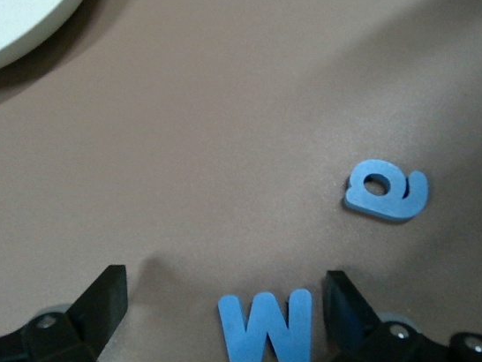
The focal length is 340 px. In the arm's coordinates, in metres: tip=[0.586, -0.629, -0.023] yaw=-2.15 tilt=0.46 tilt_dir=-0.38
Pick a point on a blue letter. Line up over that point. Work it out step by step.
Blue letter: at (244, 339)
Going straight down, the gripper lands at: (227, 285)
Error right in the image ≈ 0.011 m
Error up in the image ≈ -0.020 m
Image right, in the arm's axes = (cos(yaw), sin(yaw)) = (cos(-2.15), sin(-2.15)) = (-0.547, -0.837)
Image up, in the arm's axes = (-sin(yaw), cos(yaw)) = (0.837, -0.547)
Move = error right × image right + error up × image up = 0.011 × (-0.547, -0.837) + (-0.020) × (0.837, -0.547) = (-0.023, 0.002) m
Target = tip + move = (0.586, -0.629) + (-0.023, 0.002) = (0.563, -0.627) m
Length of the move = √((-0.023)² + 0.002²) = 0.023 m
Lined up before moving (within 0.02 m)? 0.023 ≥ 0.02, so no
